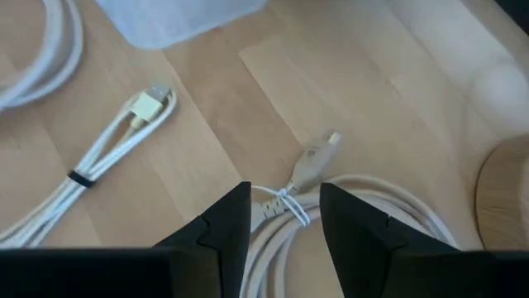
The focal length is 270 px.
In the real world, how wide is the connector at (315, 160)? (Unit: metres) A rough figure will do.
0.02 m
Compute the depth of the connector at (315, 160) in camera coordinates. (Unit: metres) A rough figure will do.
0.19 m
